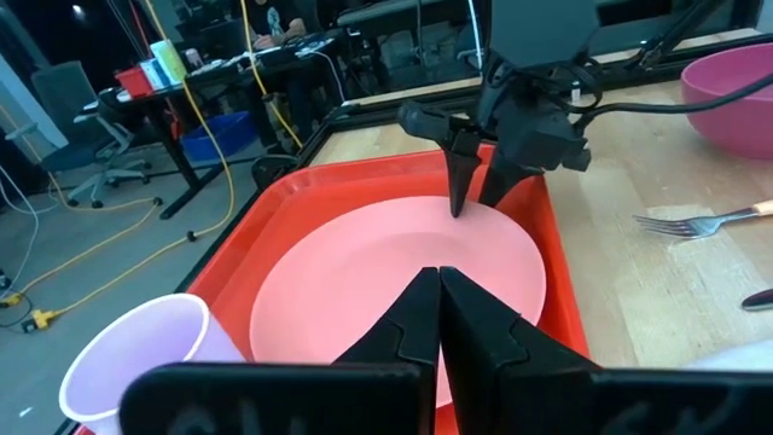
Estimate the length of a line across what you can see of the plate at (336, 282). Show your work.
Real size ~ 24.9 cm
Edges: (255, 301), (536, 247)
Apparent size = sqrt((536 - 255)**2 + (301 - 247)**2) = 286 px
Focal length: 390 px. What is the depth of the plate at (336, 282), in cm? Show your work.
Distance from the camera = focal length * real size / apparent size = 390 * 24.9 / 286 = 34.0 cm
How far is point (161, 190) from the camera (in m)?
2.968
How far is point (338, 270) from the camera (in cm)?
38.5
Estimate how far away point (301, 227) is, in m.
0.479
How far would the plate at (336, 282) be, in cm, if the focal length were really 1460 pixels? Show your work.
Distance from the camera = focal length * real size / apparent size = 1460 * 24.9 / 286 = 127.1 cm
